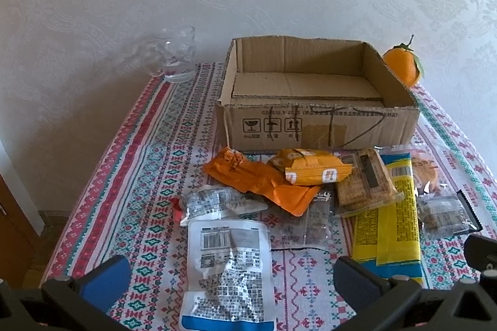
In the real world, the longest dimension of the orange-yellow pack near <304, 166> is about 79 mm.
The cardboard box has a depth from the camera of 483 mm.
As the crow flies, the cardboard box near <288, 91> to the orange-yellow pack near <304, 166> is 224 mm.
